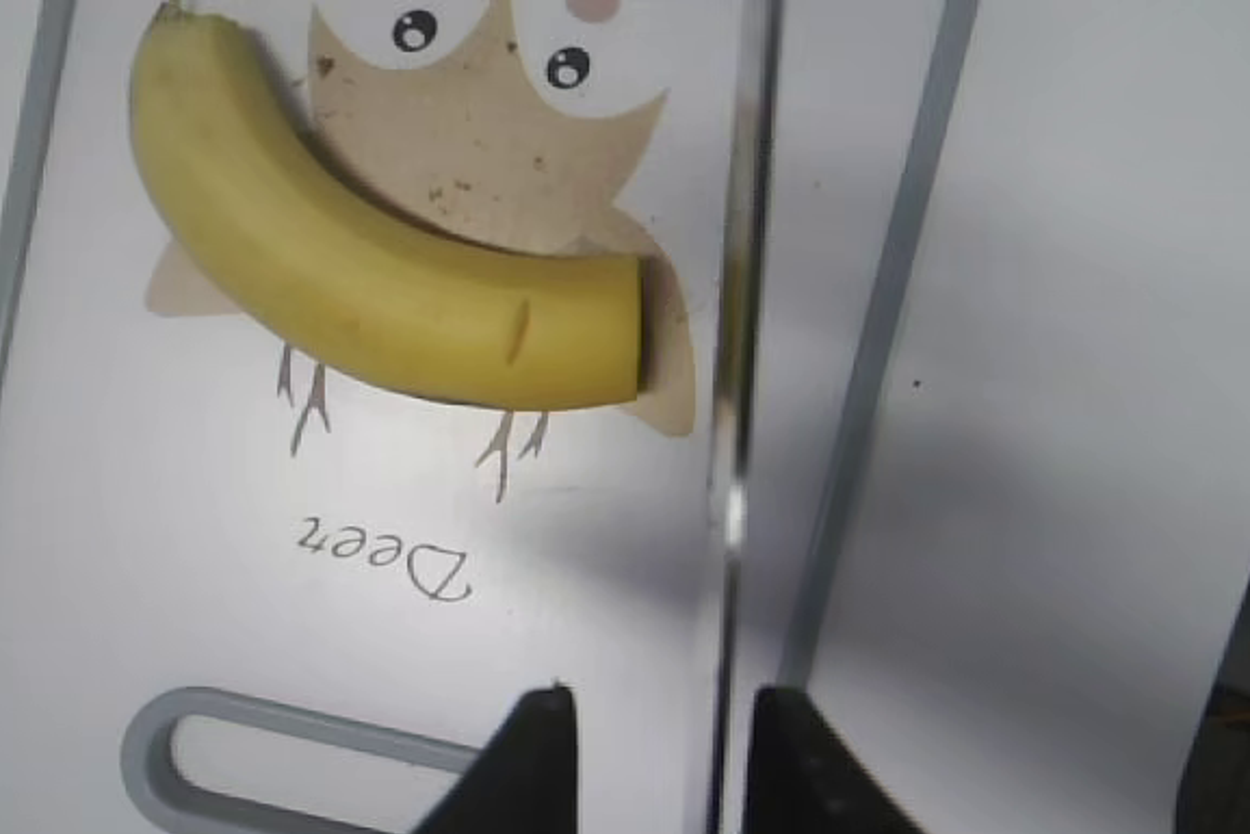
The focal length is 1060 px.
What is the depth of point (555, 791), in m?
0.098
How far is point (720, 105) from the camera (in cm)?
25.8
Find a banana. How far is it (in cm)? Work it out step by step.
Pixel: (417, 313)
Opposite edges: (130, 105), (629, 398)
Apparent span = √((629 − 130)² + (398 − 105)²) = 579 px
True span ≈ 12.6 cm
Depth = focal length × true span / apparent span = 1060 × 12.6 / 579 = 23.1 cm
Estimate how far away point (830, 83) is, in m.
0.260
